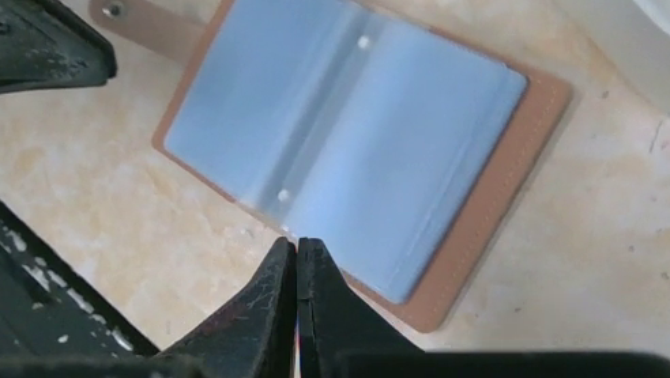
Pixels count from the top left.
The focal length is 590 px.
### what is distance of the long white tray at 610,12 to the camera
Approx. 0.199 m

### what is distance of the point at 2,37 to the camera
Approx. 0.192 m

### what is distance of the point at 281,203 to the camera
Approx. 0.246 m

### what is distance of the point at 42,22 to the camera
Approx. 0.190 m

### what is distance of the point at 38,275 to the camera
Approx. 0.310 m

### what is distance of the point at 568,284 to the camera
Approx. 0.206 m

